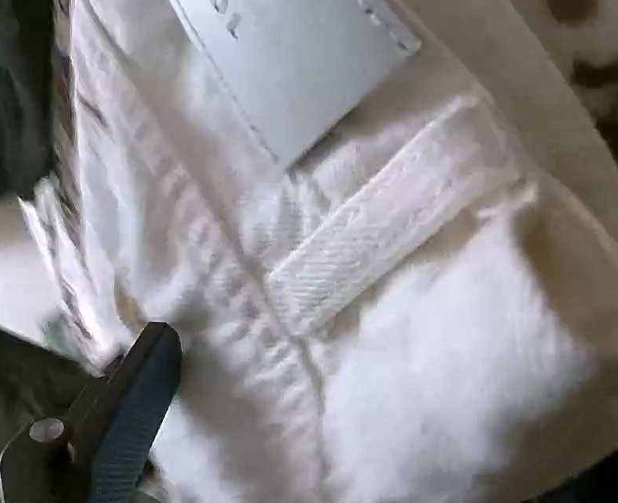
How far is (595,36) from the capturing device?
5.5 centimetres

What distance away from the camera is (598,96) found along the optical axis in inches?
2.31

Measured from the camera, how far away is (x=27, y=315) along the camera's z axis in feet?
6.909

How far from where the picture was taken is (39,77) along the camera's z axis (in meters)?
0.419

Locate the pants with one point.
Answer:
(372,296)

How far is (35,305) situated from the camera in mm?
2134
